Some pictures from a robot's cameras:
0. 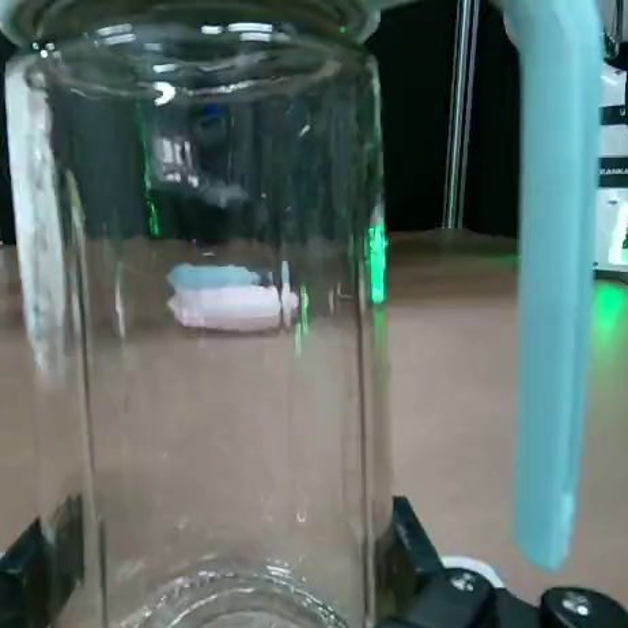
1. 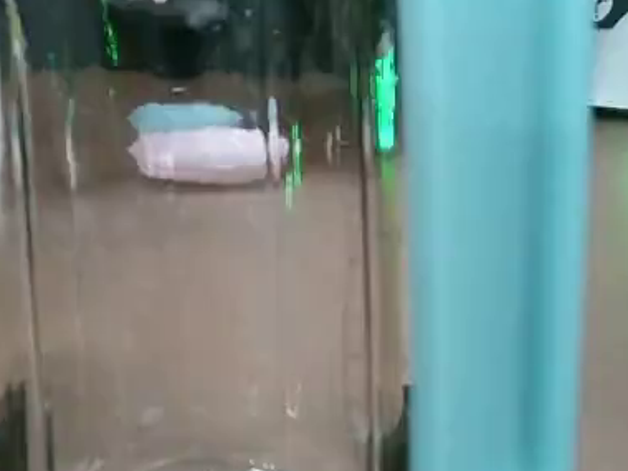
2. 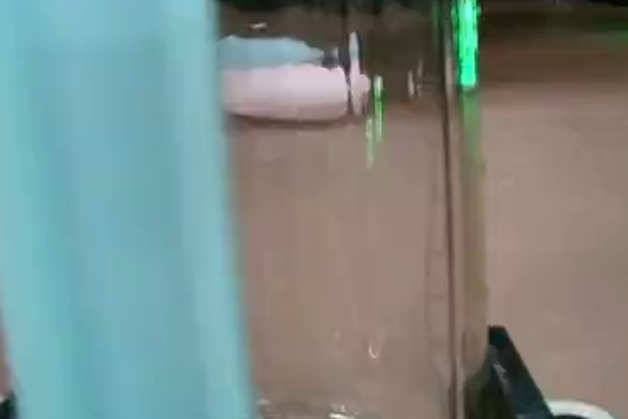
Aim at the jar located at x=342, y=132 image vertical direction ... up
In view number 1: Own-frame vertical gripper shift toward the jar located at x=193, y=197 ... up
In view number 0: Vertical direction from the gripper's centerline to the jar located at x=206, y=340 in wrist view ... up
